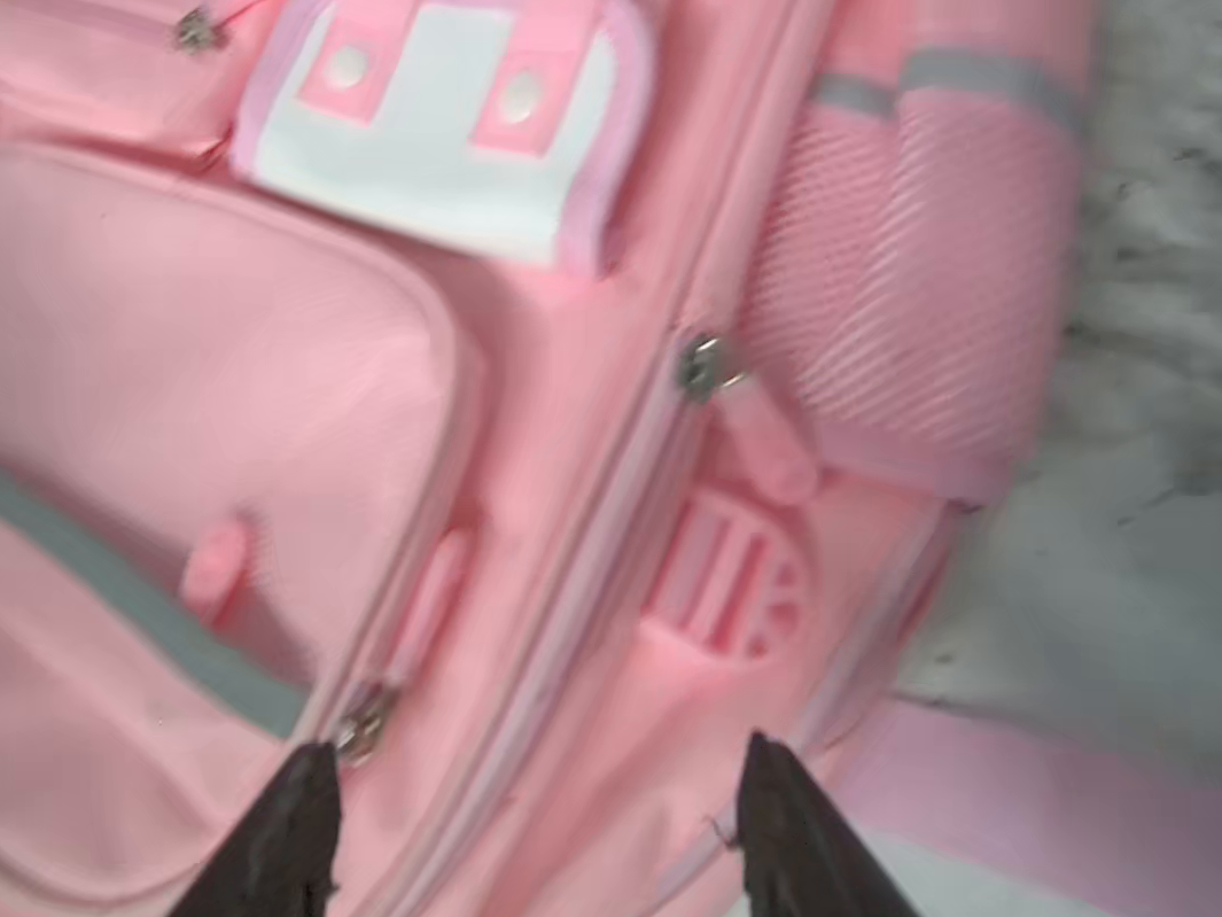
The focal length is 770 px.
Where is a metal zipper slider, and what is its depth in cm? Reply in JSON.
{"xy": [777, 455], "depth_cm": 16.1}
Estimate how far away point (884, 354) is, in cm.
16.0
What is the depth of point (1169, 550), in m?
0.163
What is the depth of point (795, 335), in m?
0.166
